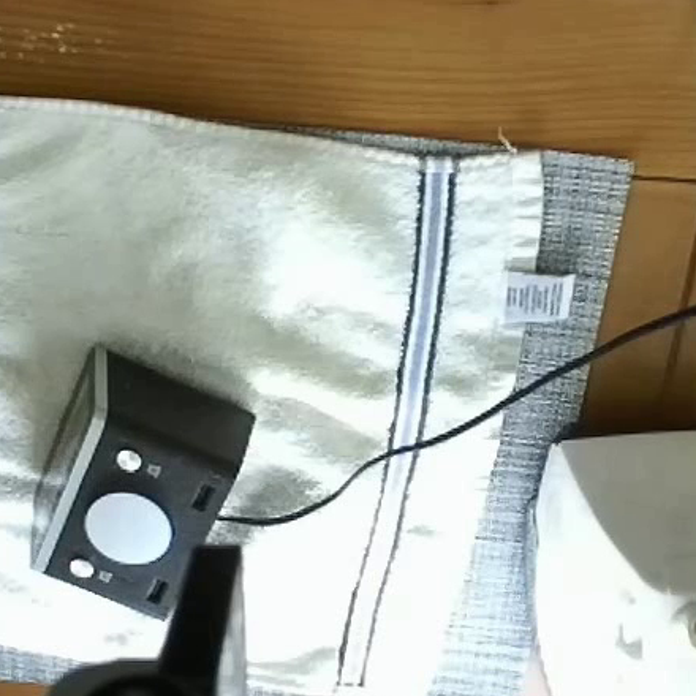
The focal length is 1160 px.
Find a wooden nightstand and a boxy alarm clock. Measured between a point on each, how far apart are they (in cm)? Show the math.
Wooden nightstand: at (274, 19), depth ≈ 48.1 cm
Boxy alarm clock: at (147, 481), depth ≈ 51.3 cm
Offset across the image ≈ 20.1 cm
Depth offset = 51.3 - 48.1 = 3.2 cm
Straight-line distance = √(offset across the image² + depth offset²) = √(20.1² + 3.2²) = 20.4 cm
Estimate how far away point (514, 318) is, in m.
0.545
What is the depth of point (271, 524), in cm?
59.8
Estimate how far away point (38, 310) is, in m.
0.548
